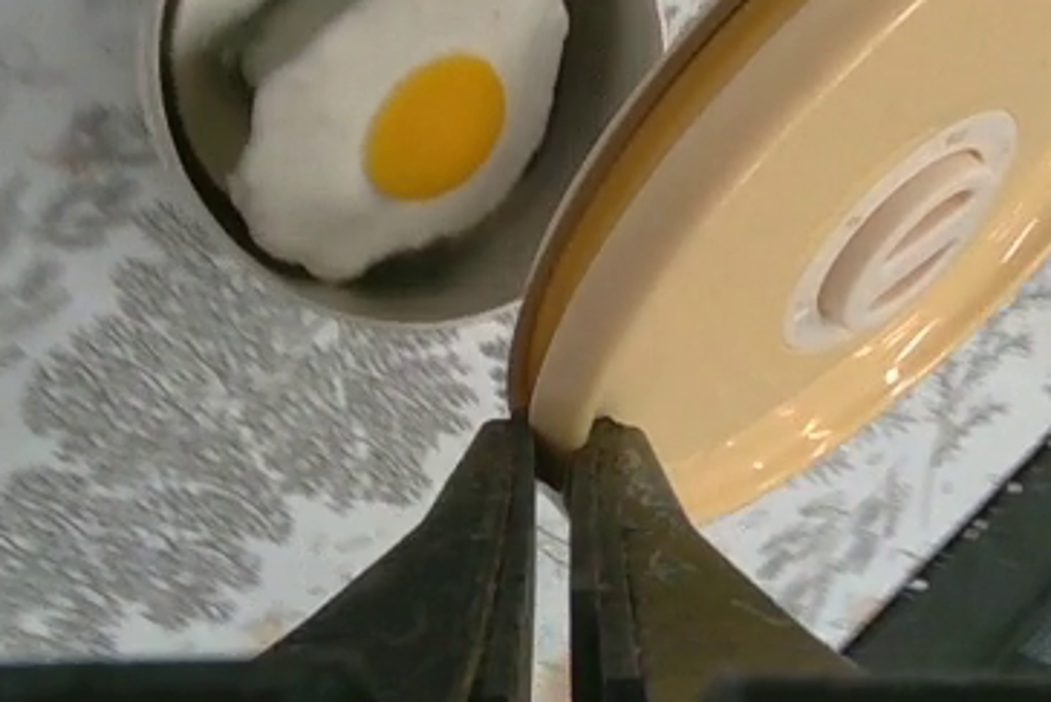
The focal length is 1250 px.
<question>Say which is nearer to the lens: the round orange lid or the egg. Reply in plain English.</question>
<answer>When the round orange lid and the egg are compared by distance to the camera, the closer is the round orange lid.</answer>
